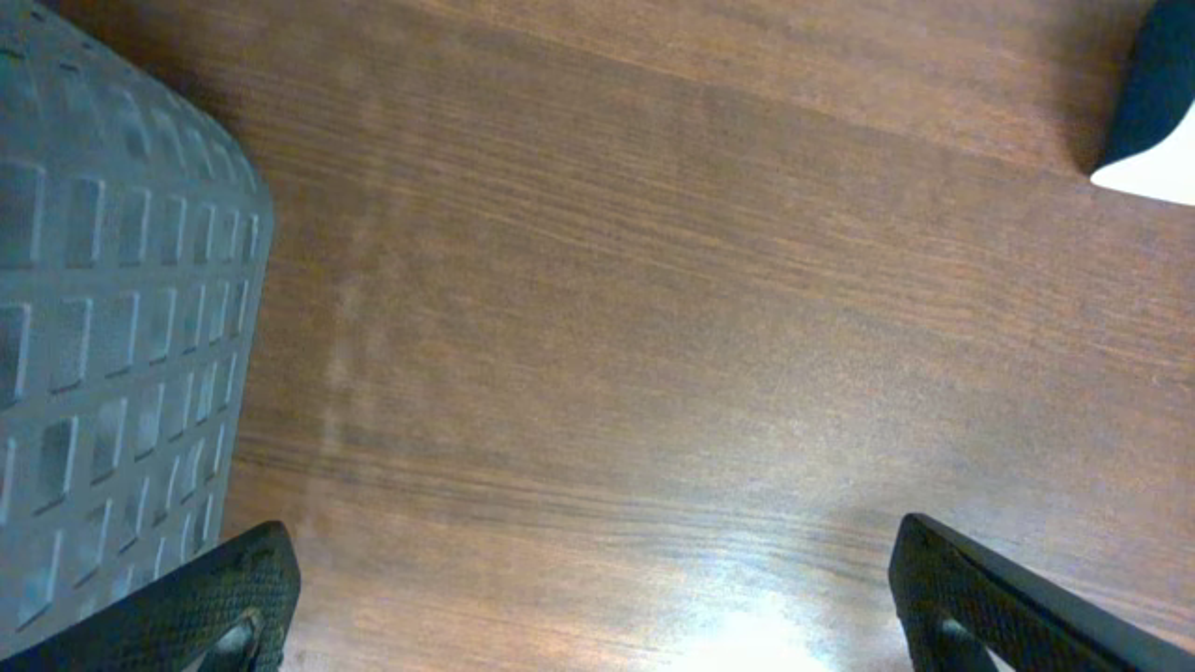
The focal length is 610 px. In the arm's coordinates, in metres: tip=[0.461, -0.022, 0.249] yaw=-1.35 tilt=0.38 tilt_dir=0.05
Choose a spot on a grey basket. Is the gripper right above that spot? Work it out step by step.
Grey basket: pixel (135, 196)
Where the gripper would land: (568, 356)
Gap right in the image ≈ -0.146 m
Gap up in the image ≈ 0.069 m
Image right, in the arm's axes = (cos(yaw), sin(yaw)) = (cos(-1.35), sin(-1.35)) = (0.219, -0.976)
Image up, in the arm's axes = (-sin(yaw), cos(yaw)) = (0.976, 0.219)
Move = gap right · image right + gap up · image up = -0.146 · (0.219, -0.976) + 0.069 · (0.976, 0.219) = (0.035, 0.158) m
Goal = tip + move = (0.461, -0.022) + (0.035, 0.158) = (0.496, 0.136) m
Length of the move = √(0.035² + 0.158²) = 0.162 m
Lined up (within 0.02 m)? 0.162 ≥ 0.02, so no
